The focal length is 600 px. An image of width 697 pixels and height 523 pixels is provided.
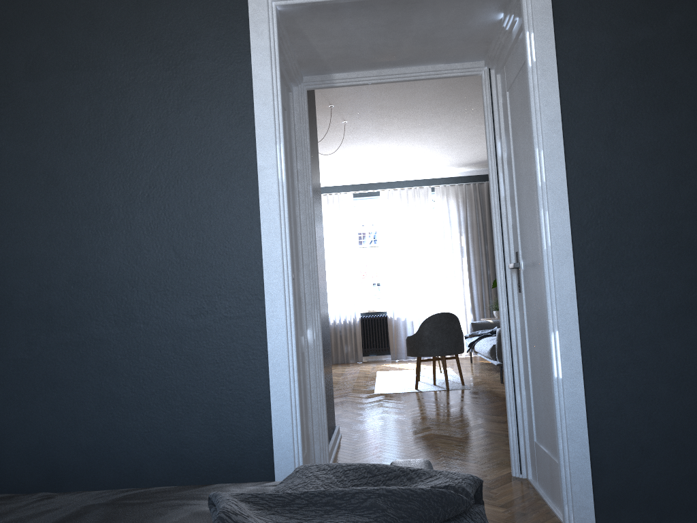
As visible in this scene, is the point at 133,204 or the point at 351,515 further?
the point at 133,204

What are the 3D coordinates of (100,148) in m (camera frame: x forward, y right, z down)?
(2.43, -1.00, -0.49)

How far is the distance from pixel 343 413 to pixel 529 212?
3111 millimetres

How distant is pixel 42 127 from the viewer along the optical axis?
245 centimetres

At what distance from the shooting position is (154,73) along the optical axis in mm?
2430

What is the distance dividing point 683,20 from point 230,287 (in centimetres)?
203

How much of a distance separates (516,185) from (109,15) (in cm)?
200

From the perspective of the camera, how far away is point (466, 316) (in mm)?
9673

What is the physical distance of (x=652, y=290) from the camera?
2.27m

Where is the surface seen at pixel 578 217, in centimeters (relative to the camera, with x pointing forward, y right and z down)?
(230, 88, -20)

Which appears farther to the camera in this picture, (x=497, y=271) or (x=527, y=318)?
(x=497, y=271)

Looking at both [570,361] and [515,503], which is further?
[515,503]

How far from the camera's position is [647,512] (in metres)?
2.23

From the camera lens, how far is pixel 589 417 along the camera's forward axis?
7.41ft

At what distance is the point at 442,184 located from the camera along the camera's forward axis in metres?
10.0

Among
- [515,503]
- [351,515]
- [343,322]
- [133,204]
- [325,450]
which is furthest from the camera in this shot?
[343,322]

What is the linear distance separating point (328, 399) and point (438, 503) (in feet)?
10.2

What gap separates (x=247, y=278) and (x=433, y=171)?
779 cm

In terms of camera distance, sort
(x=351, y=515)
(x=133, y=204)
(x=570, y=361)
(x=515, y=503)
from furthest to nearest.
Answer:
(x=515, y=503)
(x=133, y=204)
(x=570, y=361)
(x=351, y=515)

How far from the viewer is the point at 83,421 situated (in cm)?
238

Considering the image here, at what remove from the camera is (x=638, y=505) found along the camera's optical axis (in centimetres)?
223

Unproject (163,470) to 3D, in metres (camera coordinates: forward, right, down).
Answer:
(2.35, -0.72, 0.77)

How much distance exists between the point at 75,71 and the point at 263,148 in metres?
0.85
